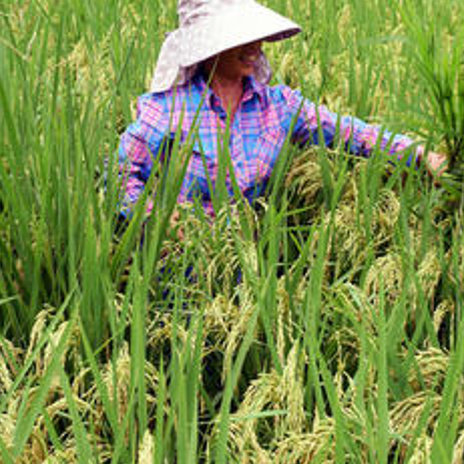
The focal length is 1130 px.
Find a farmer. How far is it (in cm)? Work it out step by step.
Pixel: (232, 105)
Endpoints: (151, 85), (440, 157)
Apparent span = sqrt((440 - 151)^2 + (157 - 85)^2) = 298 px
Real span: about 78.2 cm
Distance from the camera = focal length * real span / apparent span = 1130 * 78.2 / 298 = 296.5 cm
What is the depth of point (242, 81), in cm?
308.0
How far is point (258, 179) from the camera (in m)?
2.99
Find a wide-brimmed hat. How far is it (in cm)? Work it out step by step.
Pixel: (215, 29)
Endpoints: (153, 67), (260, 5)
Apparent span = sqrt((260 - 153)^2 + (67 - 5)^2) = 124 px
Real span: about 31.9 cm
Distance from the camera = focal length * real span / apparent span = 1130 * 31.9 / 124 = 290.7 cm
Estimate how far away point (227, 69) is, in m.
3.01
